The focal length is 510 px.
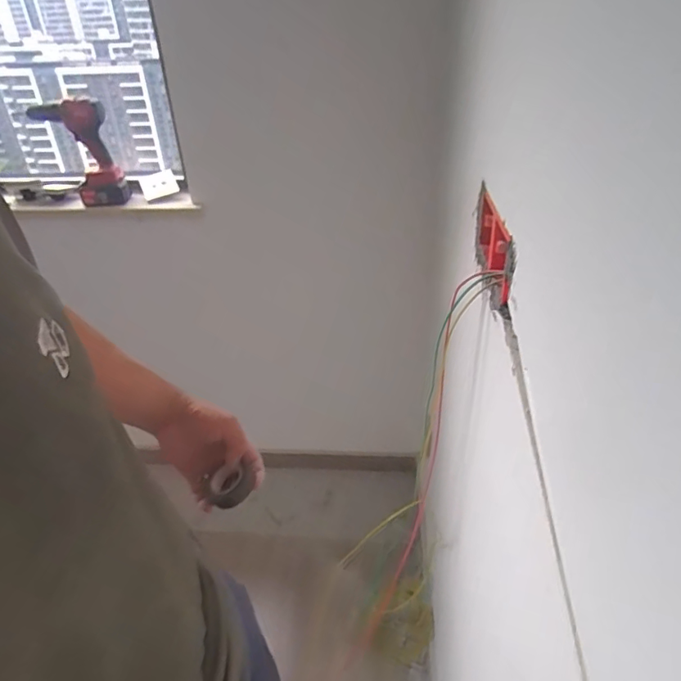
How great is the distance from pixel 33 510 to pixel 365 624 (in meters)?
1.216

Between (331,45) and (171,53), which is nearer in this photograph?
(331,45)

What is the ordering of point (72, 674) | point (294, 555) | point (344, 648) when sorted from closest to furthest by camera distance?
point (72, 674)
point (344, 648)
point (294, 555)

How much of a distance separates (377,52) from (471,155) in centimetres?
18.1

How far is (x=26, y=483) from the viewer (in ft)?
0.761

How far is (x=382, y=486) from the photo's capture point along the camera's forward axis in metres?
1.609

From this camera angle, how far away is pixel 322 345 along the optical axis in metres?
1.333

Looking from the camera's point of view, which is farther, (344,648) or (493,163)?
(344,648)

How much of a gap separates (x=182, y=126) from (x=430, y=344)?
74.1 centimetres

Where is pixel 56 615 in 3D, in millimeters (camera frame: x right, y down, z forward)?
(-133, 129, 237)

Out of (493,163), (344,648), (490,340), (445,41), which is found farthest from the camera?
(344,648)

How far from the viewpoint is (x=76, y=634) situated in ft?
0.806

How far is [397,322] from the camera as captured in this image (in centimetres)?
114.6

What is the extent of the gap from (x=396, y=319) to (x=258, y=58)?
1.912 feet

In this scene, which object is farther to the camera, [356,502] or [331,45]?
[356,502]

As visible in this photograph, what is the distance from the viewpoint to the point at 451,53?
0.520 m

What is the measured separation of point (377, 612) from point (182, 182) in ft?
3.929

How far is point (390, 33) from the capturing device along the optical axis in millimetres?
566

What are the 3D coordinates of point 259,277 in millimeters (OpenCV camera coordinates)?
(-208, -161, 1307)

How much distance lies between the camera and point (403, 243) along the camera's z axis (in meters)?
0.981

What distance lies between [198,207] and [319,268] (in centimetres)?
36.1

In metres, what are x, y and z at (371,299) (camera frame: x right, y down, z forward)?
(0.070, -0.094, 1.157)

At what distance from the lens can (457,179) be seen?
0.759m
